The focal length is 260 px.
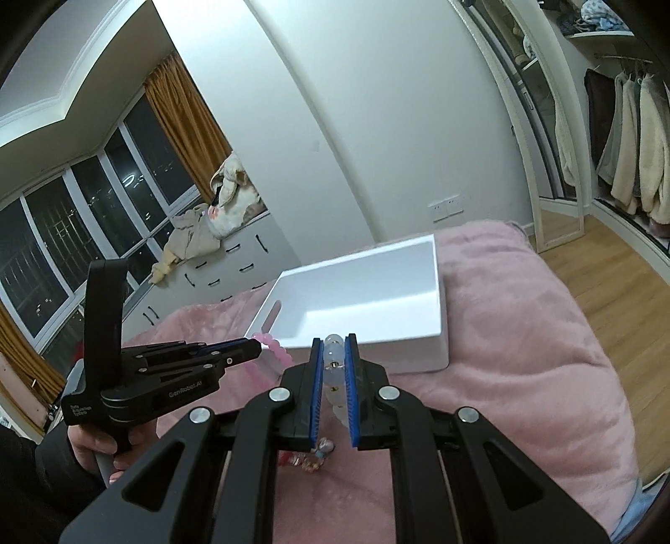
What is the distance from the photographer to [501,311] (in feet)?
0.940

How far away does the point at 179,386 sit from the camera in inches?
4.84

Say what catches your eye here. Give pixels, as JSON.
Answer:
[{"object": "windows", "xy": [63, 234]}]

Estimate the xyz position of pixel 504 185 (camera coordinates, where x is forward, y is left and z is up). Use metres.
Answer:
(1.020, -0.847, 0.461)

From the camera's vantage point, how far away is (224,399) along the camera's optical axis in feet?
1.412

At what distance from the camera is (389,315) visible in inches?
16.41

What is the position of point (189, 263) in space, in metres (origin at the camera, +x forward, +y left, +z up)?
(1.752, 1.114, 0.111)

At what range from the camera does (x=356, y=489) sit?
0.702 feet

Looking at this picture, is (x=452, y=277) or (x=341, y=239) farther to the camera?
(x=341, y=239)

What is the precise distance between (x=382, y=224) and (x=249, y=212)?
2.595 feet

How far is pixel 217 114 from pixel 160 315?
1.669m

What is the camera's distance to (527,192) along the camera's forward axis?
1004 millimetres

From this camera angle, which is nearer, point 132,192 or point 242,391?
point 242,391

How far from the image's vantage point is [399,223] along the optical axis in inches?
48.38

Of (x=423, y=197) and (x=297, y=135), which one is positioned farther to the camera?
(x=423, y=197)

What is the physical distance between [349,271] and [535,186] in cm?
109.5

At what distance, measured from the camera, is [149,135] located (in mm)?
1717

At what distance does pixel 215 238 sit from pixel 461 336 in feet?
5.351
